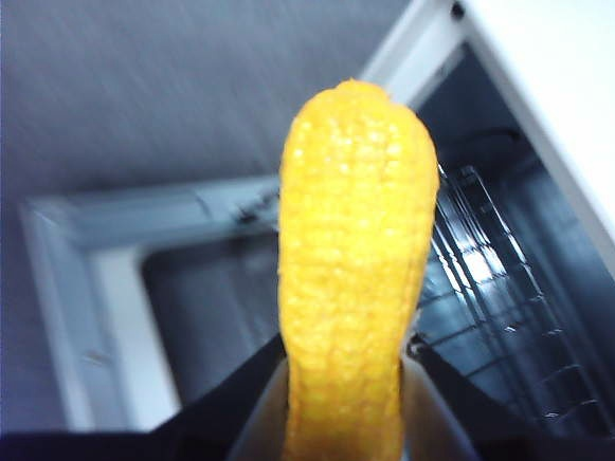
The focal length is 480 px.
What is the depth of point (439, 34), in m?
0.222
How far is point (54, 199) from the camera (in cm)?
27.2
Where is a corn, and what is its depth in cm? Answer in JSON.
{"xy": [358, 171], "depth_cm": 9.8}
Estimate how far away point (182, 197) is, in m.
0.268
